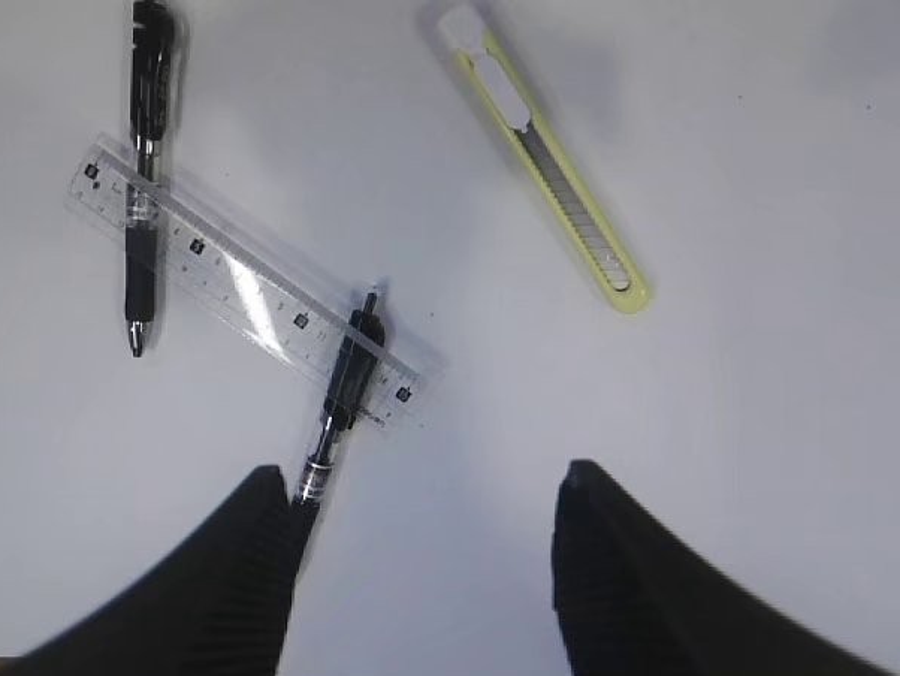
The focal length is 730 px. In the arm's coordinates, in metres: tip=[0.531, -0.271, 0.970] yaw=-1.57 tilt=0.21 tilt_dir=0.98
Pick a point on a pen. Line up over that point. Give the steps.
Pen: at (154, 30)
Where the gripper would land: (486, 262)
Error right in the image ≈ -0.126 m
Error up in the image ≈ 0.083 m
Image right, in the arm's axes = (cos(yaw), sin(yaw)) = (cos(-1.57), sin(-1.57)) = (0.001, -1.000)
Image up, in the arm's axes = (-sin(yaw), cos(yaw)) = (1.000, 0.001)
Move = error right × image right + error up × image up = -0.126 × (0.001, -1.000) + 0.083 × (1.000, 0.001) = (0.083, 0.126) m
Goal = tip + move = (0.531, -0.271) + (0.083, 0.126) = (0.614, -0.145) m
Length of the move = √(0.083² + 0.126²) = 0.151 m
Lined up to begin with (within 0.02 m)? 0.151 ≥ 0.02, so no
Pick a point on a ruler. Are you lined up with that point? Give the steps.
Ruler: at (210, 257)
Where the gripper would land: (486, 262)
Error right in the image ≈ -0.108 m
Error up in the image ≈ 0.000 m
Image right, in the arm's axes = (cos(yaw), sin(yaw)) = (cos(-1.57), sin(-1.57)) = (0.001, -1.000)
Image up, in the arm's axes = (-sin(yaw), cos(yaw)) = (1.000, 0.001)
Move = error right × image right + error up × image up = -0.108 × (0.001, -1.000) + 0.000 × (1.000, 0.001) = (0.000, 0.108) m
Goal = tip + move = (0.531, -0.271) + (0.000, 0.108) = (0.531, -0.163) m
Length of the move = √(0.000² + 0.108²) = 0.108 m
Lined up (within 0.02 m)? 0.108 ≥ 0.02, so no
